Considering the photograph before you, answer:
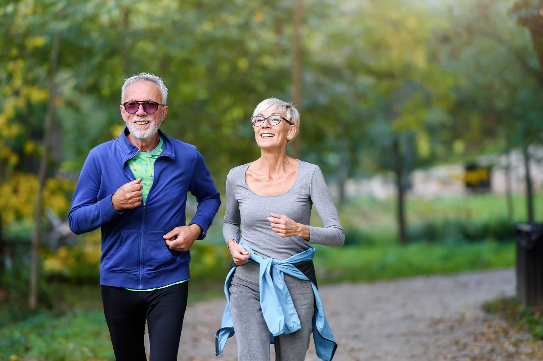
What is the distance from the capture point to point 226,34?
39.2 feet

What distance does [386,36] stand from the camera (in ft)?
42.6

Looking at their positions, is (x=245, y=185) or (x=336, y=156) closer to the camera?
(x=245, y=185)

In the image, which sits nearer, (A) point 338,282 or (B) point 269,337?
(B) point 269,337

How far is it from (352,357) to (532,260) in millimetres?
3290

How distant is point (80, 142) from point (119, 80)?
475cm

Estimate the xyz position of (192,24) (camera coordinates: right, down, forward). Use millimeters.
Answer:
(-1487, -2929, 11027)

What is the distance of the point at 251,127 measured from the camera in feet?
43.8

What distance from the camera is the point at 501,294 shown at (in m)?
9.88

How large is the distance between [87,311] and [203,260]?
15.6ft

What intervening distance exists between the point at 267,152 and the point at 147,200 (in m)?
0.72

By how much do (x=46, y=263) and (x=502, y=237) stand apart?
15.3 meters

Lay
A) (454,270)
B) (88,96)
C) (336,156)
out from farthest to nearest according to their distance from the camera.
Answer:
1. (336,156)
2. (454,270)
3. (88,96)

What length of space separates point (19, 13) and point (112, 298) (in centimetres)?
683

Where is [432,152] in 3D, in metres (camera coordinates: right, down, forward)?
(6.01, -1.06, 21.92)

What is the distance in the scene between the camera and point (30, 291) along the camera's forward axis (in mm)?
9591

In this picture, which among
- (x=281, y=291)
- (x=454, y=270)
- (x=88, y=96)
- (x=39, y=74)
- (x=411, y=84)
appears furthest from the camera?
(x=411, y=84)

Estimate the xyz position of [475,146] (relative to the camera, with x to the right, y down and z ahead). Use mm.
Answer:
(7375, -1227, 21265)

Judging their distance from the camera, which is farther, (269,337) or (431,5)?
(431,5)

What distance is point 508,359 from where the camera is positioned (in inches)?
235

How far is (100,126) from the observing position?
46.8 ft

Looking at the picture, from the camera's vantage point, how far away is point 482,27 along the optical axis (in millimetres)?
13895

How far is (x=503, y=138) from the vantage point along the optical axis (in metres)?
18.9
